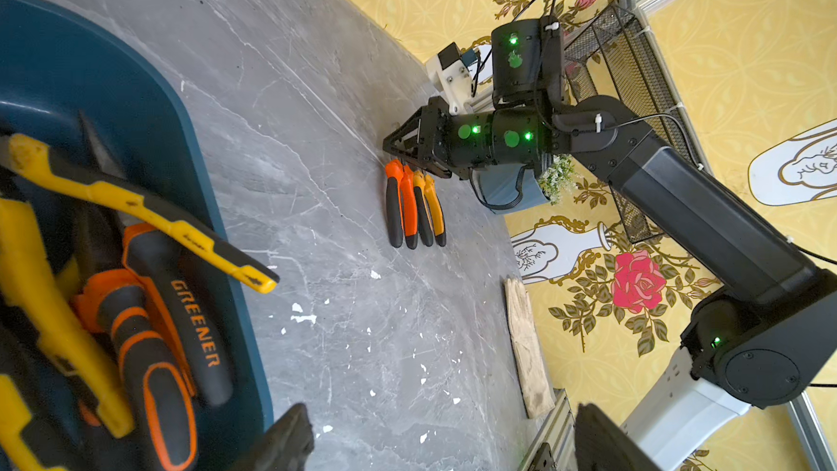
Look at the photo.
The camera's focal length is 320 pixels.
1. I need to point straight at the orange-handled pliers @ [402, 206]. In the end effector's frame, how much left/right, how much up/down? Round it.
5 cm left; 6 cm down
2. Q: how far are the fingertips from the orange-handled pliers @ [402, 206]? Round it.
34 cm
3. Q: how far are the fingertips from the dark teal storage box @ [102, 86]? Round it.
24 cm
